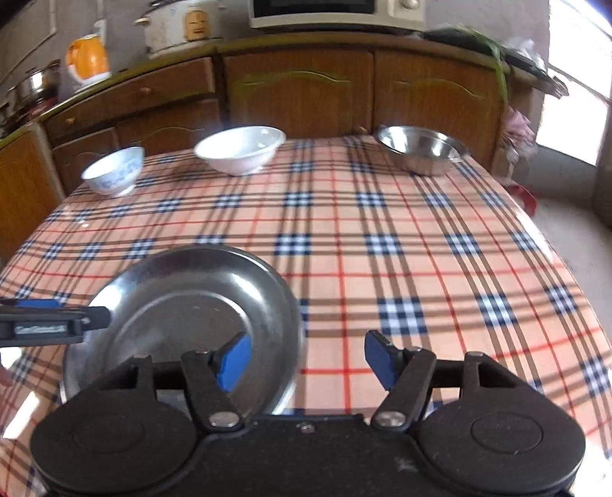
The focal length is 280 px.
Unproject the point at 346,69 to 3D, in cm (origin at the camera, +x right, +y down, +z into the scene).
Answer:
(9.8, -49.1, 57.3)

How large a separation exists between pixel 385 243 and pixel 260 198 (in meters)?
0.19

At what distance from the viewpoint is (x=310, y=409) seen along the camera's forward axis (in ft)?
0.60

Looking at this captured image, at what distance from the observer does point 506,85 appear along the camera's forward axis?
20.94 inches

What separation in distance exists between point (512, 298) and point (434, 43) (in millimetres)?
645

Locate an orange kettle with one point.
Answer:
[86,57]

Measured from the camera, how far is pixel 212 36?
2.211 ft

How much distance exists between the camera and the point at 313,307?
25.1cm

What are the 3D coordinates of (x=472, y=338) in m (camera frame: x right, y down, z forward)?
(0.145, 0.061, 0.215)

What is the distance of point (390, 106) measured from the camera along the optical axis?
2.064 feet

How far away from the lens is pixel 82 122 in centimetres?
63.9

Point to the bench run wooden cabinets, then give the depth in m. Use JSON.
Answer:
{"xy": [298, 96], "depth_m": 0.632}

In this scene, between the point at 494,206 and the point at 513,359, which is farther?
the point at 494,206

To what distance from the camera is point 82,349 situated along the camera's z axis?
18.6 centimetres

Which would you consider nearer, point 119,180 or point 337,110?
point 119,180

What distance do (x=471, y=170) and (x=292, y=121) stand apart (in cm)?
46.5

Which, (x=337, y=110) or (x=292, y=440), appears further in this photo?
(x=337, y=110)

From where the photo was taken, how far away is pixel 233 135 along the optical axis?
0.49 m

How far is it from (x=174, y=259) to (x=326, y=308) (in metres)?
0.15
